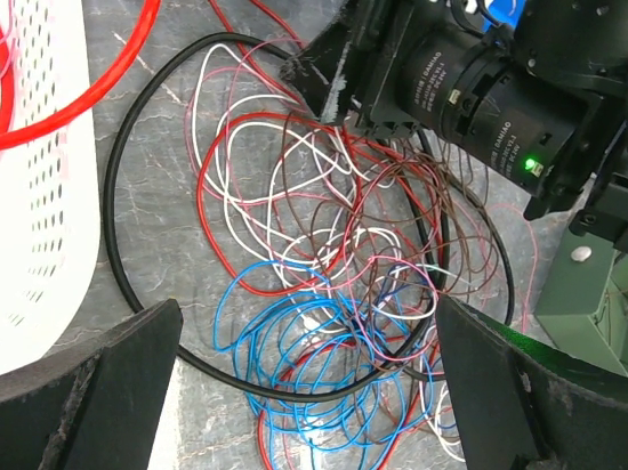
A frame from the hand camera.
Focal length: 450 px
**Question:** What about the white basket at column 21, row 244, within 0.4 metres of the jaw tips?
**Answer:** yes

